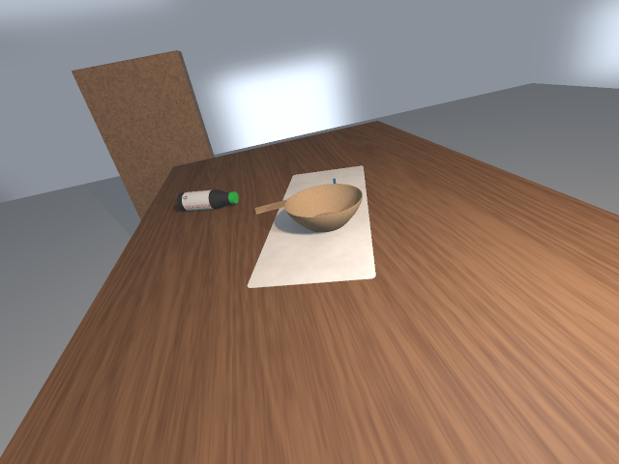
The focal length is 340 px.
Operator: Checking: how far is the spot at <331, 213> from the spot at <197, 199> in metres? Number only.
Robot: 0.367
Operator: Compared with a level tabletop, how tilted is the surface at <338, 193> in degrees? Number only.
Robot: 58
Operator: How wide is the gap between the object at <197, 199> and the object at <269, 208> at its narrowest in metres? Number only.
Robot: 0.061
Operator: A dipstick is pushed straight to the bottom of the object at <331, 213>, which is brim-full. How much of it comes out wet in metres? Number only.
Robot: 0.052
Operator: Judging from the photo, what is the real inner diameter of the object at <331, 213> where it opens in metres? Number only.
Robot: 0.158
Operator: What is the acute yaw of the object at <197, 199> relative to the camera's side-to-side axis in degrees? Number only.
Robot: 13
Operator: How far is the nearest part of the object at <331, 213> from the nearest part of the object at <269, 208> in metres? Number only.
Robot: 0.084
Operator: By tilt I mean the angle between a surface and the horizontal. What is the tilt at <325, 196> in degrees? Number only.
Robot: 55
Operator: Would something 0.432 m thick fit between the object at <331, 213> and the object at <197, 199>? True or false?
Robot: false
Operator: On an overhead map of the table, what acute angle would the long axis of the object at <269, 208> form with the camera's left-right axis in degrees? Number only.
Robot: 14
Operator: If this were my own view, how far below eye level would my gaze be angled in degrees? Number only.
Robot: 28
